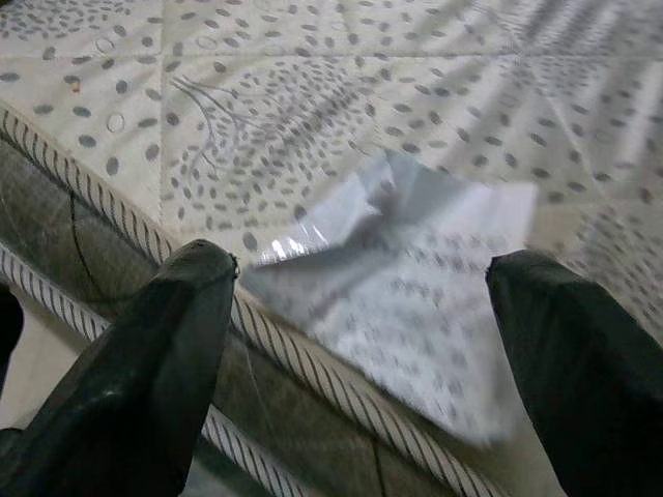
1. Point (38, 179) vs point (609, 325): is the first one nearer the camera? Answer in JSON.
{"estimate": false}
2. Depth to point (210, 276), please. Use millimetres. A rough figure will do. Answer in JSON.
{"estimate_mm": 82}
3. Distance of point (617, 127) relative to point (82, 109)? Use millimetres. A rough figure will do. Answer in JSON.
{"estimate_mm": 261}
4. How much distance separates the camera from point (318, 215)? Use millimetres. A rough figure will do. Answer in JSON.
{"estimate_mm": 155}
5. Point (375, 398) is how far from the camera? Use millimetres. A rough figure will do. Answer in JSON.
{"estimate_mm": 137}
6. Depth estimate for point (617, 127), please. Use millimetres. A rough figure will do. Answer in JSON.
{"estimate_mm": 218}
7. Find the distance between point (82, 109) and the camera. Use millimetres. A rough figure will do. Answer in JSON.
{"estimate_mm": 189}
